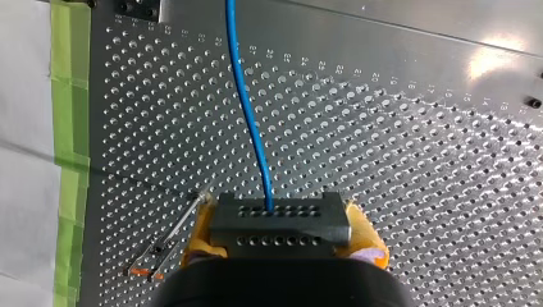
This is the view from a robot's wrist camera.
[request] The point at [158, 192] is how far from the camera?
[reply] 52.3 cm.
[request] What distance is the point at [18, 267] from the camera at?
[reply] 62.3 cm.
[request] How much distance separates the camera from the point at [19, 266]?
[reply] 62.2 cm.
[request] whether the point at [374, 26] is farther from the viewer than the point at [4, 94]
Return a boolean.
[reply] False
